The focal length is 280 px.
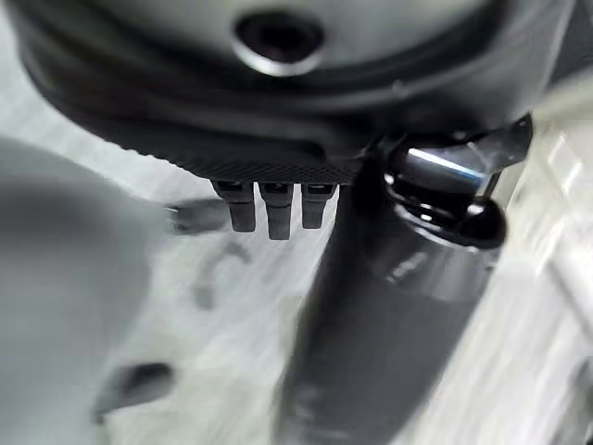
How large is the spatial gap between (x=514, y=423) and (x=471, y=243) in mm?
1365

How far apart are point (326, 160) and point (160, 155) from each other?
40 millimetres

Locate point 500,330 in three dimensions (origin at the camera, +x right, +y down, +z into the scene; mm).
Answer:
(683, 339, 981)

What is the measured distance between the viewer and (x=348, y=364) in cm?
7.1

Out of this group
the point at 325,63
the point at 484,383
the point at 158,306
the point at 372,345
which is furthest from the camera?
the point at 484,383

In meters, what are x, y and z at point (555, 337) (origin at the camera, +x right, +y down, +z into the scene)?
(0.919, 0.382, 1.020)

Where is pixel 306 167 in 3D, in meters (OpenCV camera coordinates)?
(0.000, -0.017, 0.070)

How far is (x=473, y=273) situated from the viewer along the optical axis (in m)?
0.058

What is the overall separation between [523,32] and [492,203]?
0.107 feet

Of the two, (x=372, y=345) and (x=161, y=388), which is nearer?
(x=372, y=345)

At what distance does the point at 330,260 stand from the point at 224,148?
36 millimetres

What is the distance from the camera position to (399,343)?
0.213 ft

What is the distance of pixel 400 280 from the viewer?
0.193 feet

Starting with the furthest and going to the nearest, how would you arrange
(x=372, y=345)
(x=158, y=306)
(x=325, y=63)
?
(x=158, y=306) > (x=372, y=345) > (x=325, y=63)

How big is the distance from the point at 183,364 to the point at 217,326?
96 mm

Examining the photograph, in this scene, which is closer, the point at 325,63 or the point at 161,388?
the point at 325,63

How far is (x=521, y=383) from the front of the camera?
1.008 metres

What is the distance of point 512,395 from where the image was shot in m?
1.003

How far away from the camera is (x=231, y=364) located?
61.8 cm

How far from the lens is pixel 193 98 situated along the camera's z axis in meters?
0.049

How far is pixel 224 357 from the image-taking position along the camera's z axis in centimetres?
61.3

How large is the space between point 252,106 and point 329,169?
0.085 ft

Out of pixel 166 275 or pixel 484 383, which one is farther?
pixel 484 383
